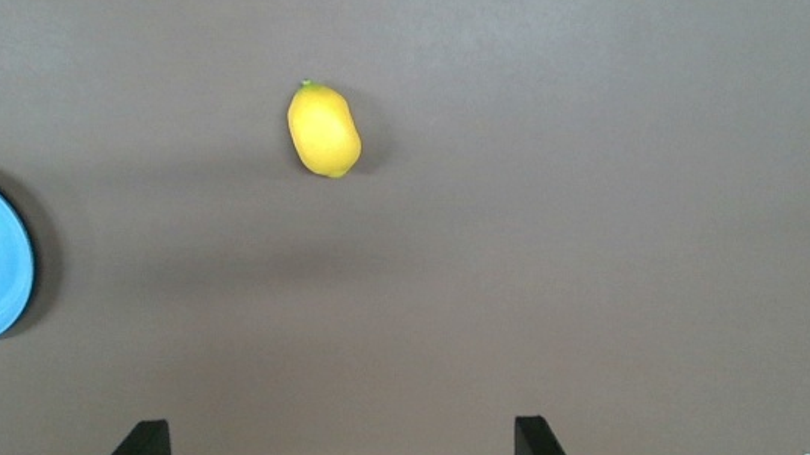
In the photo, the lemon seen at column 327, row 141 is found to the left of the gripper.
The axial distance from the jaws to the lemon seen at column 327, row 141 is 36.8 cm.
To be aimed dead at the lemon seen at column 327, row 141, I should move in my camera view up.
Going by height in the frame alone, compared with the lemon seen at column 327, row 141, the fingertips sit lower.
